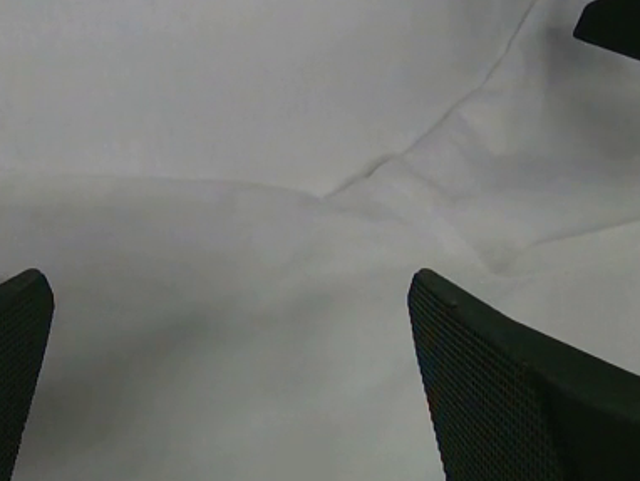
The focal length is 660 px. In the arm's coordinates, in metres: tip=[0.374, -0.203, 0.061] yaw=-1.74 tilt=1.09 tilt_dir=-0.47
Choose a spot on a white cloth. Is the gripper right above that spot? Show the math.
White cloth: at (225, 61)
Spot straight below the gripper: (159, 288)
Offset right in the picture ≈ 0.020 m
Offset up in the picture ≈ 0.068 m
Picture right, in the arm's axes = (cos(yaw), sin(yaw)) = (cos(-1.74), sin(-1.74)) = (-0.168, -0.986)
Picture up, in the arm's axes = (-sin(yaw), cos(yaw)) = (0.986, -0.168)
Move = offset right × picture right + offset up × picture up = 0.020 × (-0.168, -0.986) + 0.068 × (0.986, -0.168) = (0.064, -0.031) m
Goal = tip + move = (0.374, -0.203) + (0.064, -0.031) = (0.438, -0.234) m
Length of the move = √(0.064² + (-0.031)²) = 0.071 m
Lined up (within 0.02 m)? 0.071 ≥ 0.02, so no
